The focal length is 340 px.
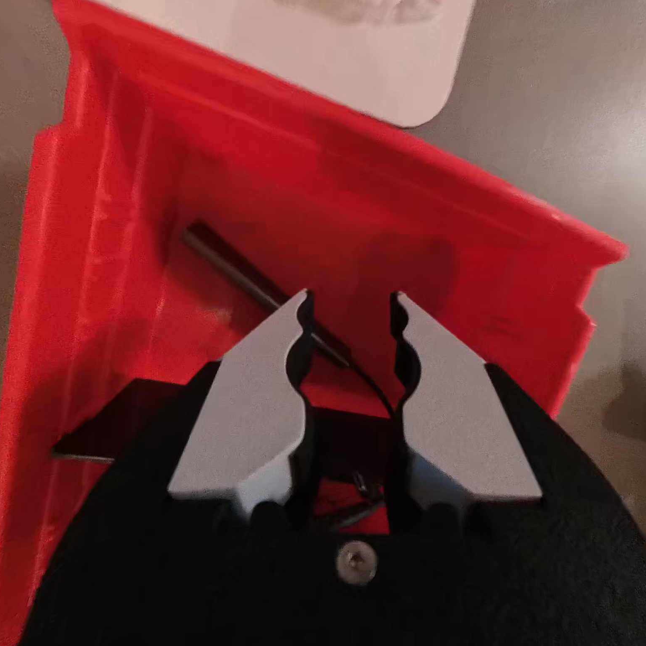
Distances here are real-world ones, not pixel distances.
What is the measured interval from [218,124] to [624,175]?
0.955 ft

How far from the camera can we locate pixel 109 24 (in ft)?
0.314

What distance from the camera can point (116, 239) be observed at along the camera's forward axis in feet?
0.477

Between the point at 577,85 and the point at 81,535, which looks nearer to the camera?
the point at 81,535

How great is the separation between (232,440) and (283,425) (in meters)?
0.011

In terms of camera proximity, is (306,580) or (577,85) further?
(577,85)

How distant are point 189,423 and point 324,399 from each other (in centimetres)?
16.9

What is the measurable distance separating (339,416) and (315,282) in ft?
0.289

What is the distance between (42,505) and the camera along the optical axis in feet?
0.471

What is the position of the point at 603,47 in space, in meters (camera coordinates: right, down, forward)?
(0.190, -0.185, 0.215)

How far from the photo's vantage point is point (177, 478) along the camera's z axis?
0.220 ft

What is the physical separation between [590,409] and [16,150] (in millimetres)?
447

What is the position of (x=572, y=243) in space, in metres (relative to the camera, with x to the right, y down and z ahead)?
(0.112, -0.035, 0.142)

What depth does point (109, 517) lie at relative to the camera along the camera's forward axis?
0.062 m

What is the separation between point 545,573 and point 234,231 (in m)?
0.202

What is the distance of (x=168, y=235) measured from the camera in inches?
7.74

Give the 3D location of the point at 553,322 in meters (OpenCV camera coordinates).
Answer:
(0.115, 0.000, 0.157)

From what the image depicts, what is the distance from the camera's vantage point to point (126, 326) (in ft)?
0.576

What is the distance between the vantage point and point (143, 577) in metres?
0.053

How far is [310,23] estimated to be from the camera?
0.612 ft
